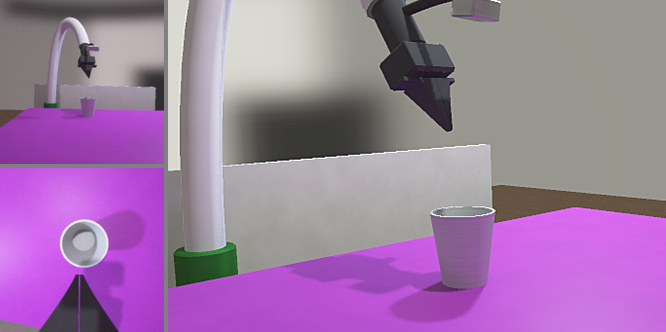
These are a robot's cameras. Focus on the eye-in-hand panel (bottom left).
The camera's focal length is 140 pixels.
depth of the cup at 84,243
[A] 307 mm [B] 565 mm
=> A
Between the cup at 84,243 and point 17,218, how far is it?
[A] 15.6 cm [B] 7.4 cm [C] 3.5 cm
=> A
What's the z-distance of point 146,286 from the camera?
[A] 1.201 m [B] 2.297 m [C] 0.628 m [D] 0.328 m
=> D
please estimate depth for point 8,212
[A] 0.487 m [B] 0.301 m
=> B
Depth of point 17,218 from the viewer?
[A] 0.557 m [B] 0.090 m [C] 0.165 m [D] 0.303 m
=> D
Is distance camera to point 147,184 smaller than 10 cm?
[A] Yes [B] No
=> B
